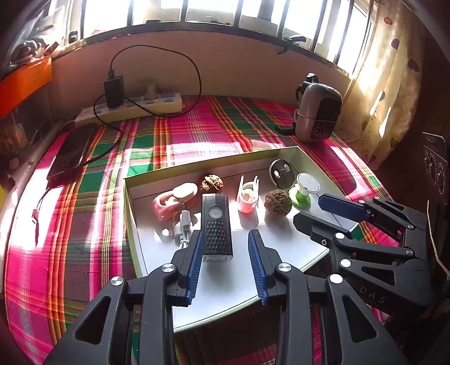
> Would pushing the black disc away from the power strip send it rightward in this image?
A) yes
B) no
A)
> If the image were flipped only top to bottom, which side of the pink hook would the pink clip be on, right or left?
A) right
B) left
A)
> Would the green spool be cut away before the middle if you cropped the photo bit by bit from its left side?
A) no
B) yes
A)
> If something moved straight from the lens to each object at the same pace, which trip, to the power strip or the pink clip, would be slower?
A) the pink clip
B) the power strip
B)
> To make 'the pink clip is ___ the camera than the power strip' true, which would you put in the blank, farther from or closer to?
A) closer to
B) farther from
A)
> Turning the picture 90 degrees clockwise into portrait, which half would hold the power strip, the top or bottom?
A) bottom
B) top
B)
